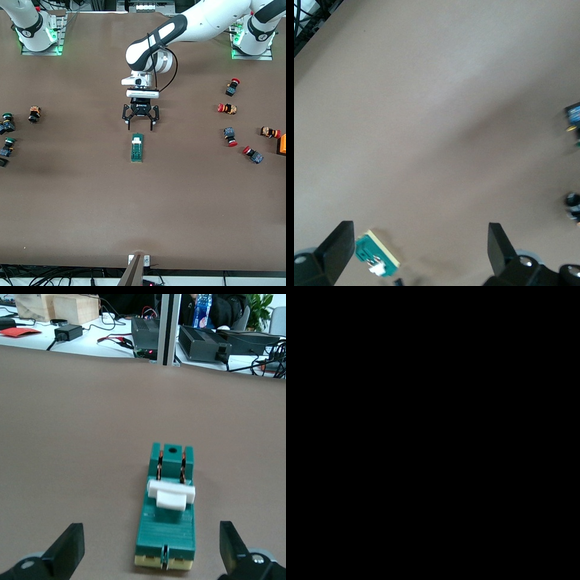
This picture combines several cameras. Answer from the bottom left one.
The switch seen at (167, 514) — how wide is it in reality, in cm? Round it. about 4 cm
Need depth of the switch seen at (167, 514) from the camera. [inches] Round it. about 7 in
